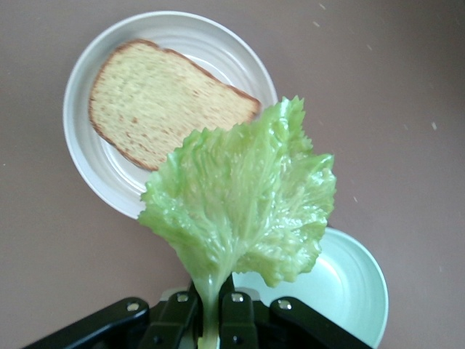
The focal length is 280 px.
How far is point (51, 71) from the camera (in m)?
0.27
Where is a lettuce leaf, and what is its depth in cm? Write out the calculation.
Pixel: (240, 199)
Opposite edges: (176, 252), (334, 176)
Apparent size = sqrt((334 - 176)^2 + (252 - 176)^2) = 175 px
Actual size ≈ 8.1 cm
Distance from the camera = focal length * actual size / apparent size = 280 * 8.1 / 175 = 13.0 cm
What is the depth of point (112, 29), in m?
0.25
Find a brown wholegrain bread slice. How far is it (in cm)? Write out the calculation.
Pixel: (152, 94)
Opposite edges: (135, 164), (195, 64)
Apparent size = sqrt((195 - 135)^2 + (164 - 64)^2) = 117 px
Actual size ≈ 10.8 cm
Distance from the camera = focal length * actual size / apparent size = 280 * 10.8 / 117 = 25.8 cm
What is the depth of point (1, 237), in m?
0.28
